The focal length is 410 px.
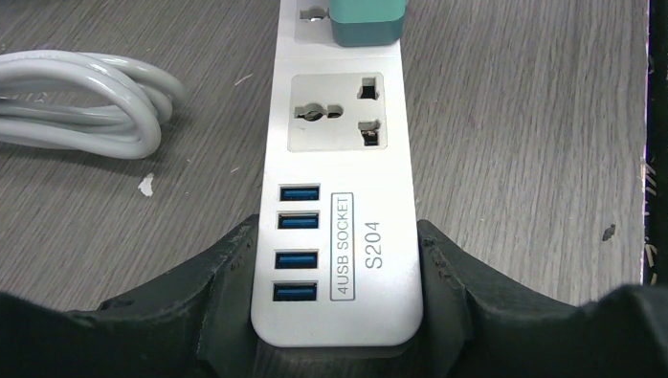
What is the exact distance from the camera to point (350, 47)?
0.156 meters

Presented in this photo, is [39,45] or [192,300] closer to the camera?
[192,300]

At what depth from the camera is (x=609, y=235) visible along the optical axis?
0.482 feet

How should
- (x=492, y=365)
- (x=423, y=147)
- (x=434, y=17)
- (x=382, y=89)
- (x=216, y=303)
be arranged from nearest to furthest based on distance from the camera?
(x=492, y=365), (x=216, y=303), (x=382, y=89), (x=423, y=147), (x=434, y=17)

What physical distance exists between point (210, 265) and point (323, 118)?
0.066 meters

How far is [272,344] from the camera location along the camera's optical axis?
11.3cm

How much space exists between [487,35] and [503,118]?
4.9 cm

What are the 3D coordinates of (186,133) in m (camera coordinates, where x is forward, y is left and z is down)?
(0.185, 0.066, -0.025)

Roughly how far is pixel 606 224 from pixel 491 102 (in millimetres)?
66

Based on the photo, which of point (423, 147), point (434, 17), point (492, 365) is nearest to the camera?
point (492, 365)

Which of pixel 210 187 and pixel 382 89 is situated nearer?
pixel 382 89

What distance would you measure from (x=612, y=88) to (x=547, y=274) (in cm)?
9.3

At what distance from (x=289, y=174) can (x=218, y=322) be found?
2.16 inches

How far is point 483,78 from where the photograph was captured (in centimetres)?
18.4

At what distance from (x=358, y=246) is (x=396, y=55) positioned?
75mm

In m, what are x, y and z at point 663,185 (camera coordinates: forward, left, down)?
(0.155, -0.128, -0.001)

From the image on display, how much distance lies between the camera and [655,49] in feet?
0.611

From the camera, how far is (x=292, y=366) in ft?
0.454

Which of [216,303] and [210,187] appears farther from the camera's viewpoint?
[210,187]

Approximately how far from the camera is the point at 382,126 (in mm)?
140

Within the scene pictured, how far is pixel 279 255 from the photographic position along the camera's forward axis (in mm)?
124

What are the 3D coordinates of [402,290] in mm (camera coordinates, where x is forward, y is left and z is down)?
(116, -19, 28)

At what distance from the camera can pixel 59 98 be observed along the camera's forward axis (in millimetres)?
201
